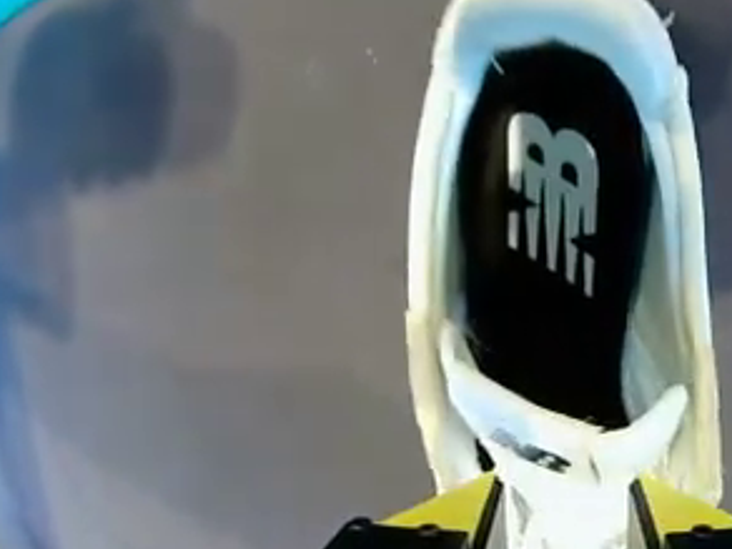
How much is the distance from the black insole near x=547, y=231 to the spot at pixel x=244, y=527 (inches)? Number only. 10.8
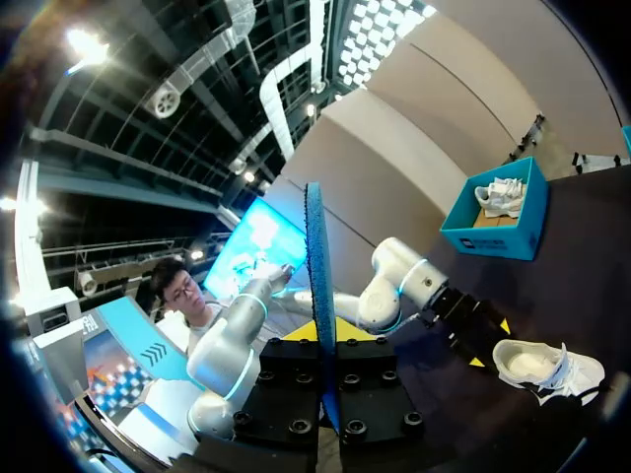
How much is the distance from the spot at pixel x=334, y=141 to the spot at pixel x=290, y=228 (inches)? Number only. 33.0
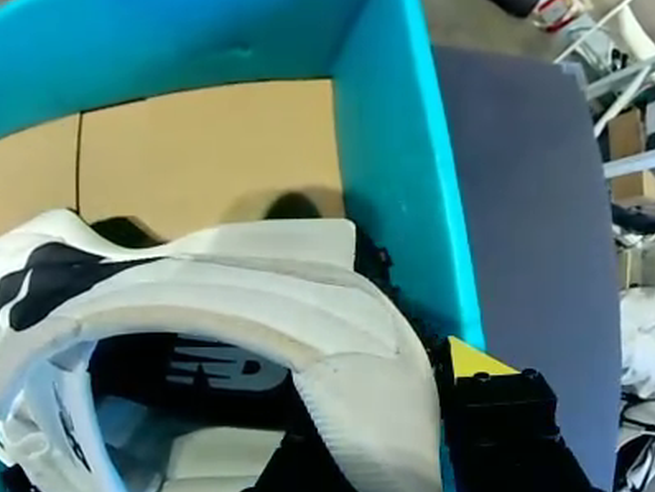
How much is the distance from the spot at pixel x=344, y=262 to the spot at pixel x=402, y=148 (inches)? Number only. 2.3
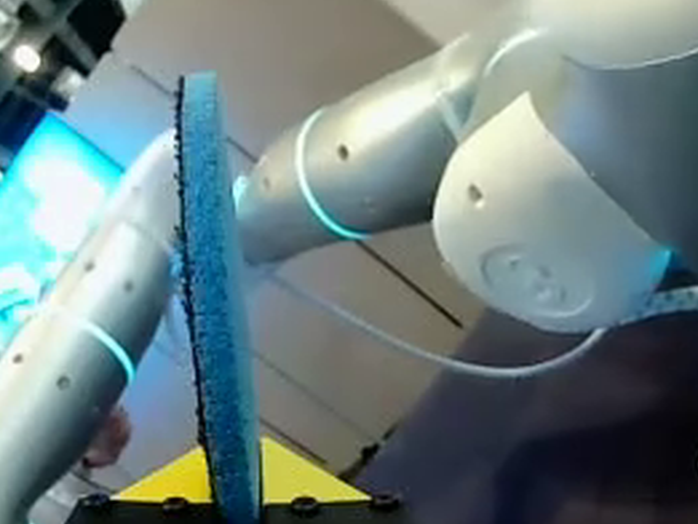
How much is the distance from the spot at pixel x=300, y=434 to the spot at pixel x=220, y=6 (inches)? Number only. 61.8
